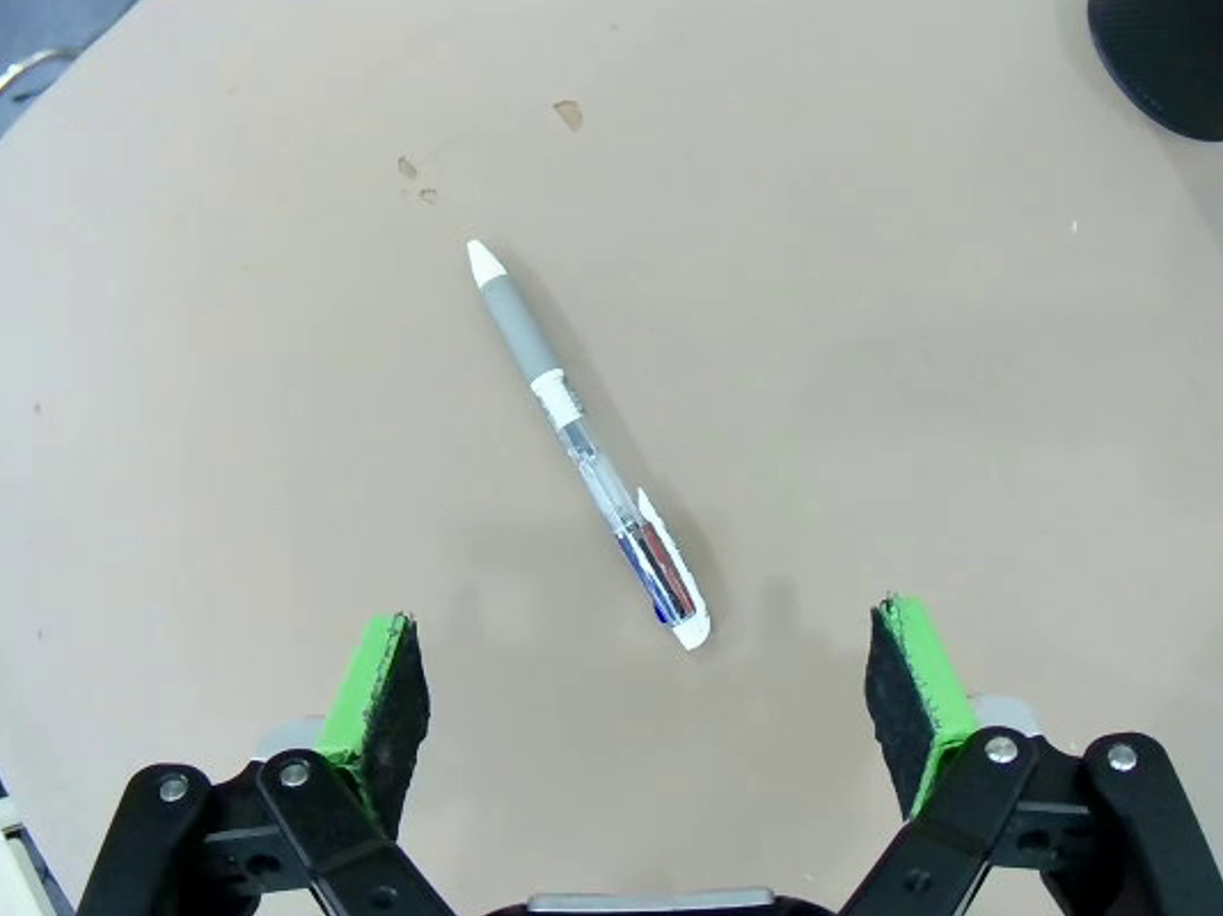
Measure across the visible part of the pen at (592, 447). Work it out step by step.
Real size ≈ 13.9 cm
Edge pixels: (477, 240), (701, 642)
Apparent size = sqrt((701 - 477)^2 + (642 - 240)^2) = 460 px
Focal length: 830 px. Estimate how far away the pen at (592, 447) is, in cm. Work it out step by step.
Depth = focal length * real size / apparent size = 830 * 13.9 / 460 = 25.1 cm
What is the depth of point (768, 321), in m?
0.24
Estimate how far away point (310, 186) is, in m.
0.27
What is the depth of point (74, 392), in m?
0.28
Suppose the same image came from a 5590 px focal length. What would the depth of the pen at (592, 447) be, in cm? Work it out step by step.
Depth = focal length * real size / apparent size = 5590 * 13.9 / 460 = 168.9 cm
